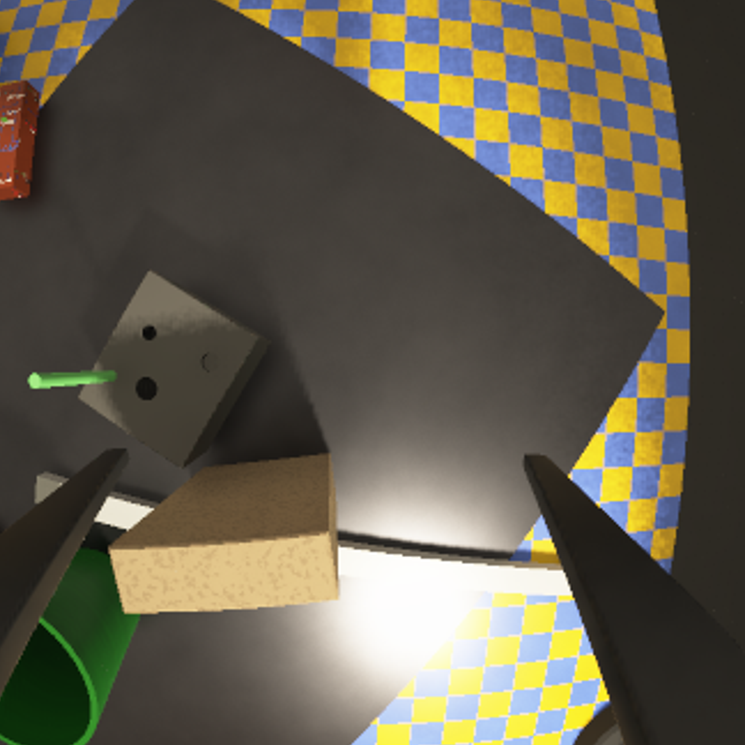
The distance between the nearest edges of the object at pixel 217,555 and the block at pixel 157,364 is 8 mm.
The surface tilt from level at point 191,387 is 0°.
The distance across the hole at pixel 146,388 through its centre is 10 mm.
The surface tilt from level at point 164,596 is 0°.
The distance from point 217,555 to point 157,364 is 107 mm.
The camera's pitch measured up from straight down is 4°.
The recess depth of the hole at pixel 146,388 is 19 mm.
